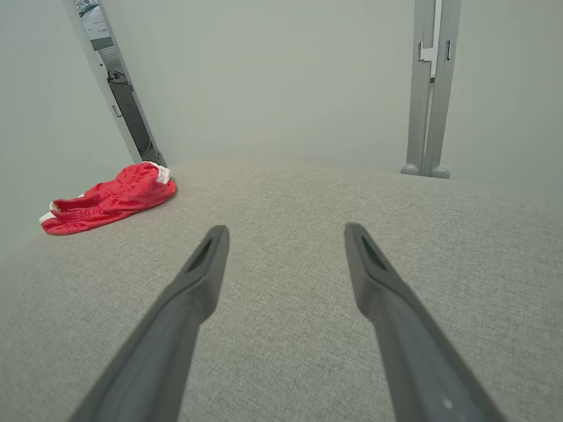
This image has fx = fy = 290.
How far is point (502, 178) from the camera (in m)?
0.609
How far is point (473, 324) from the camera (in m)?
0.193
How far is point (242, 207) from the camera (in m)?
0.385
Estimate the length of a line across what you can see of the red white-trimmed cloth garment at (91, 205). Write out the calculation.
Actual size ≈ 22.1 cm
Endpoints: (41, 225), (169, 175)
Apparent size = √((169 - 41)² + (225 - 175)²) = 137 px
